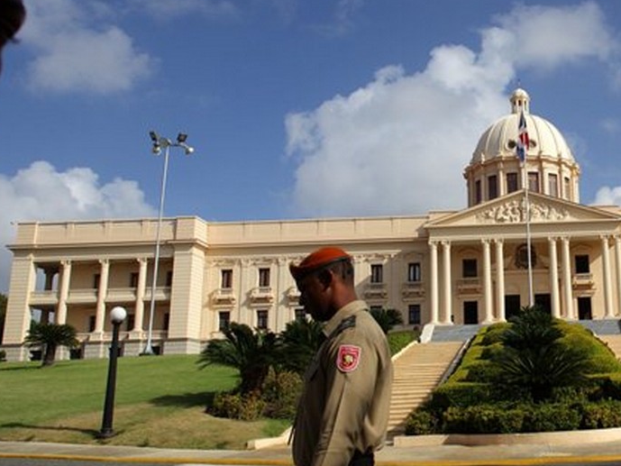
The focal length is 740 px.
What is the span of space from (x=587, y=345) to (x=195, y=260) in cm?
3909

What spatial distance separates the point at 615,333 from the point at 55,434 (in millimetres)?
33503

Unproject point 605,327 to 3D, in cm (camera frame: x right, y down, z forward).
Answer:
(1749, 561, 4398)

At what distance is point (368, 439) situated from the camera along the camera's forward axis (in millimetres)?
2977

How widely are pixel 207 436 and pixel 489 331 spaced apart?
21.3m

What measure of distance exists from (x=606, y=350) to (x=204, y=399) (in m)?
15.6

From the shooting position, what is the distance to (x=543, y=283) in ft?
186

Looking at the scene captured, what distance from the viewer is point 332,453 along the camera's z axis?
2.79 meters

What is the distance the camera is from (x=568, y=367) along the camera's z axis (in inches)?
749

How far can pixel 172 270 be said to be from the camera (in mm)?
60499

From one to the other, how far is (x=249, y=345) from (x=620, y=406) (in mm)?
10076

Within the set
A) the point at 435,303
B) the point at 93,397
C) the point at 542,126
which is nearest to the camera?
the point at 93,397

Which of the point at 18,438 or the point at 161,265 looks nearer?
the point at 18,438

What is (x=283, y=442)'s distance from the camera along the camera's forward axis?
18.6 meters

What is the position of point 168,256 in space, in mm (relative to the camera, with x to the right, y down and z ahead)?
(-11413, 1877, 60501)

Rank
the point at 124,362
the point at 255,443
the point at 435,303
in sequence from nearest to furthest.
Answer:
the point at 255,443, the point at 124,362, the point at 435,303

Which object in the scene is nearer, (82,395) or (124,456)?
(124,456)

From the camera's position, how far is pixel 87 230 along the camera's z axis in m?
62.0

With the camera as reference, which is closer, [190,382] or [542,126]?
[190,382]

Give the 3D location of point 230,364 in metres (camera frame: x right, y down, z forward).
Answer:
(-2.31, 3.80, 21.71)

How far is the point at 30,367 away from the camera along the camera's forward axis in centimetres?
3902

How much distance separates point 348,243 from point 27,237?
26.4 metres

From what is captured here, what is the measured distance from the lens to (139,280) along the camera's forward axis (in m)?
60.5
